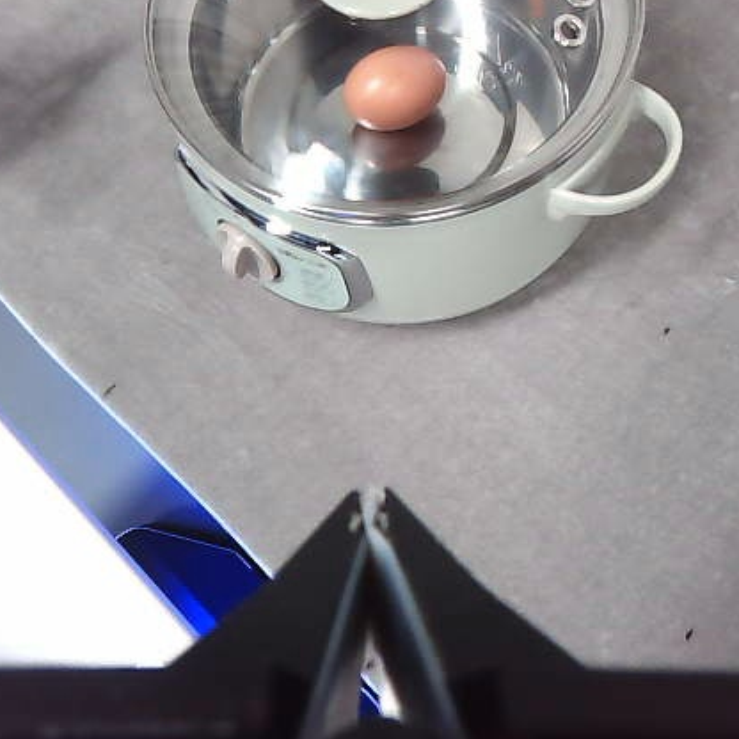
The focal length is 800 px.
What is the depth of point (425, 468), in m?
0.450
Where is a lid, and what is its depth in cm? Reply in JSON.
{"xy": [532, 29], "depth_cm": 42.0}
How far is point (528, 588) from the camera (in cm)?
42.3
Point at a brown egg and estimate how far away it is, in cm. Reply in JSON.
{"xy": [395, 87], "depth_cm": 43.6}
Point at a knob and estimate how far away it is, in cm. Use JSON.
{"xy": [244, 256], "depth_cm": 40.0}
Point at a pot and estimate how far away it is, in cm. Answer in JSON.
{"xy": [425, 221], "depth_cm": 35.3}
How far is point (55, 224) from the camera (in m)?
0.522
